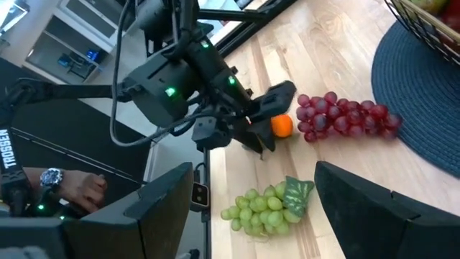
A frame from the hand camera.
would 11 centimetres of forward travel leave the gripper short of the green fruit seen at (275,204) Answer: yes
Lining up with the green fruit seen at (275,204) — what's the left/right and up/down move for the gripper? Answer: 4.7 centimetres to the right, then 14.0 centimetres down
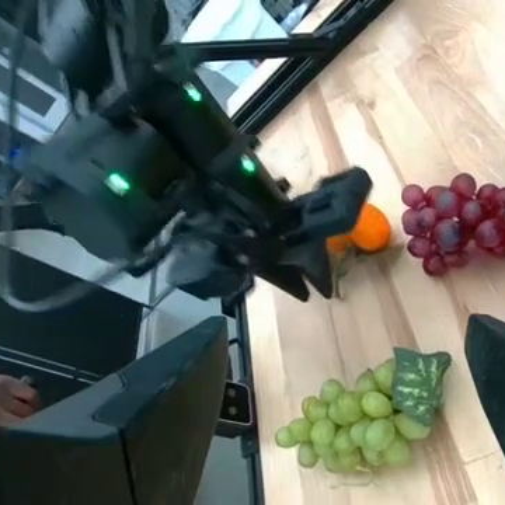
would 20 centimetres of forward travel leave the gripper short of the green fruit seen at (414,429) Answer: no
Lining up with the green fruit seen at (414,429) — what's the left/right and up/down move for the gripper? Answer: 6.1 centimetres to the right, then 15.1 centimetres down
